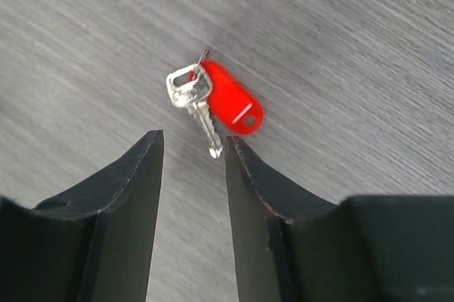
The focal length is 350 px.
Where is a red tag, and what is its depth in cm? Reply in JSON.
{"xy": [234, 104], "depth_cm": 19.2}
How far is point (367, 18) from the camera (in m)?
0.185
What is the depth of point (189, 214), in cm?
20.1
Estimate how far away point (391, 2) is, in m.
0.184
